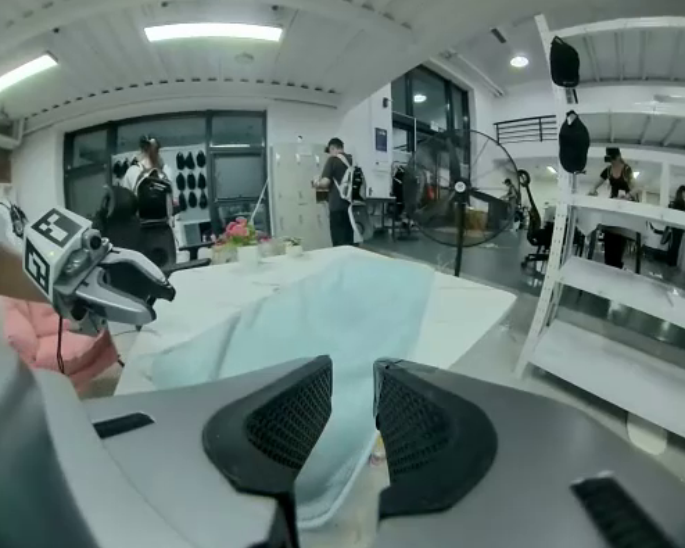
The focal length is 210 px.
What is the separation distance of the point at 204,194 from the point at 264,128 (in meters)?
1.472

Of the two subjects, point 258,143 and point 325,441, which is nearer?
point 325,441

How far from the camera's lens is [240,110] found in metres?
2.675

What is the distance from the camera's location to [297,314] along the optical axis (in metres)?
0.381

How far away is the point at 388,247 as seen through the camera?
3107 mm

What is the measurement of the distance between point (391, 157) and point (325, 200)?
1881 millimetres

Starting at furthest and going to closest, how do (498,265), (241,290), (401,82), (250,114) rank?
(401,82) > (250,114) > (498,265) > (241,290)

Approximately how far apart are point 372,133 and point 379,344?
418.0 cm

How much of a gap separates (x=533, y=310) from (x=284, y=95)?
409.7cm

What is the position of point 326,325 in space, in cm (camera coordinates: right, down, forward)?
(-2.7, 8.5, 34.5)

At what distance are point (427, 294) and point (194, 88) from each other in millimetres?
3879

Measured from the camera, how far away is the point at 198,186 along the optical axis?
2793mm

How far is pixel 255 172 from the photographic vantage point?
10.192ft

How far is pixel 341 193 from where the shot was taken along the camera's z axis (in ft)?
7.702

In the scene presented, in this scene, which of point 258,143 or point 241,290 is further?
point 258,143

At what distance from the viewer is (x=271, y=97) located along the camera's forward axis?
2502mm

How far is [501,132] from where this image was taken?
4723 millimetres

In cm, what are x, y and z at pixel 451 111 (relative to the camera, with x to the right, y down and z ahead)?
(301.8, -450.3, 443.1)

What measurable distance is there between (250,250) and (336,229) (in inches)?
77.46

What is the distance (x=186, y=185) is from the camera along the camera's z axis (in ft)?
8.867

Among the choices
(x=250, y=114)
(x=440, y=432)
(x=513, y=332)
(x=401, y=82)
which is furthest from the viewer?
(x=401, y=82)

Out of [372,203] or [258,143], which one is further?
[372,203]

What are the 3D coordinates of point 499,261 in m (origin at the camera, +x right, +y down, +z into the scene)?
(1.916, -0.125, 2.176)
